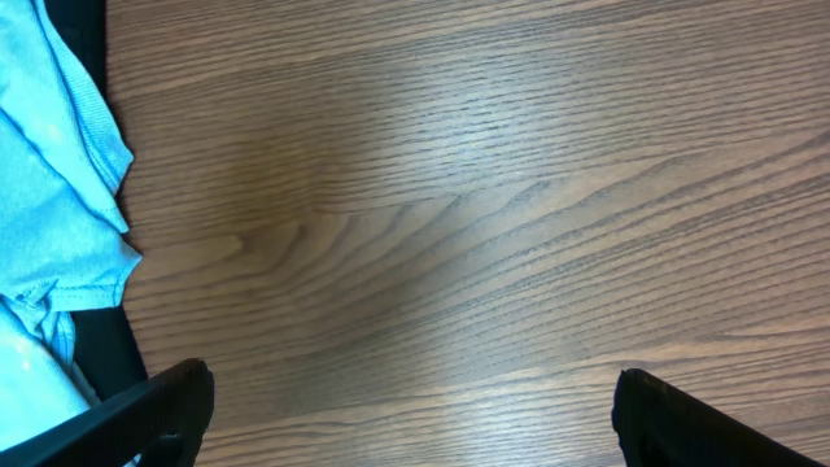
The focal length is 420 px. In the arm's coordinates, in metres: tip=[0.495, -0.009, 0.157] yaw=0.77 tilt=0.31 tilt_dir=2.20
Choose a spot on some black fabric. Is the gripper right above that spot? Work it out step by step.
Black fabric: pixel (108, 357)
Spot straight below the gripper: (403, 250)
Error right in the picture: about -0.178 m
Error up in the picture: about -0.064 m
Picture right, in the arm's axes = (cos(yaw), sin(yaw)) = (cos(0.77), sin(0.77)) = (0.718, 0.696)
Picture up, in the arm's axes = (-sin(yaw), cos(yaw)) = (-0.696, 0.718)
Move = error right * picture right + error up * picture up = -0.178 * (0.718, 0.696) + (-0.064) * (-0.696, 0.718) = (-0.083, -0.170) m
New position = tip + move = (0.495, -0.009) + (-0.083, -0.170) = (0.412, -0.179) m
Length of the move = sqrt((-0.083)^2 + (-0.170)^2) = 0.189 m
Lined up (within 0.02 m)? 0.189 >= 0.02, so no
